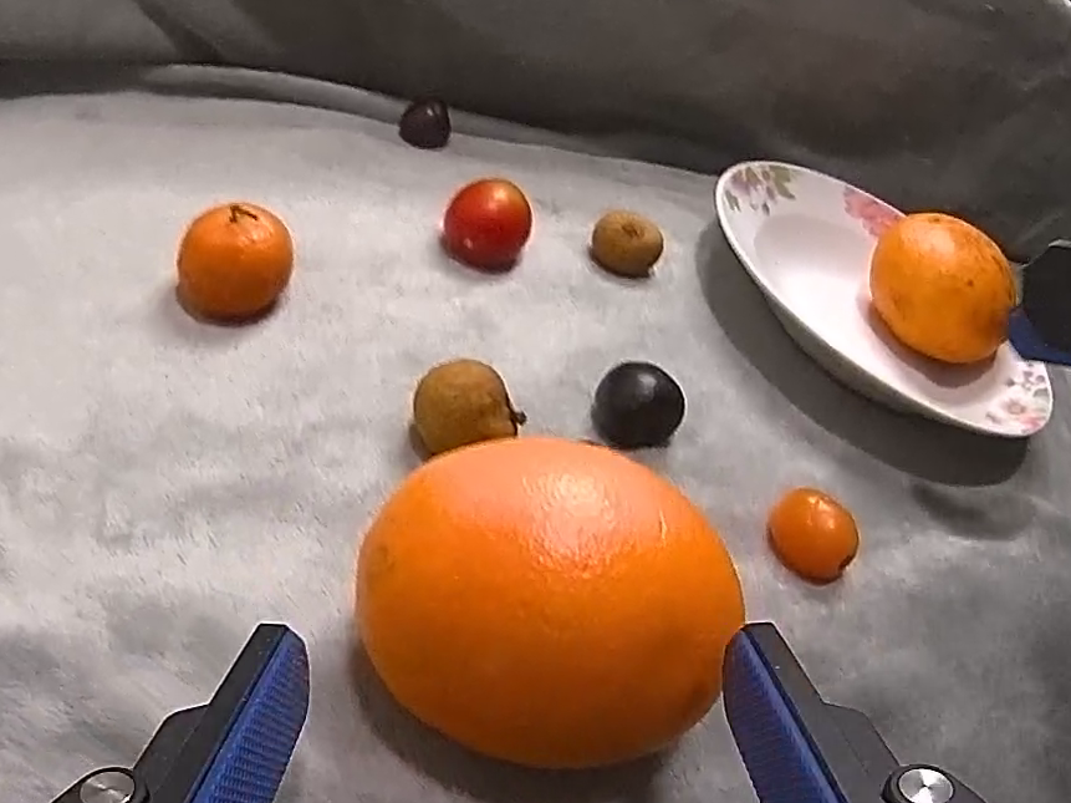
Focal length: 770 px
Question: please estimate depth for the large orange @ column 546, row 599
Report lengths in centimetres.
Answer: roughly 12.3 centimetres

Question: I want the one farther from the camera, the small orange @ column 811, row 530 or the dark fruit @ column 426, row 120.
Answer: the dark fruit

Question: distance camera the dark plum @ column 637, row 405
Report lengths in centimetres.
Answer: roughly 22.4 centimetres

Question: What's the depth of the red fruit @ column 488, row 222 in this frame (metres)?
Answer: roughly 0.264 metres

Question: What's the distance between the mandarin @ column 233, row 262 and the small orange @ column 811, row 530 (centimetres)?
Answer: roughly 18.6 centimetres

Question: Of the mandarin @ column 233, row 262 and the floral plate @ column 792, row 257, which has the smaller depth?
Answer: the mandarin

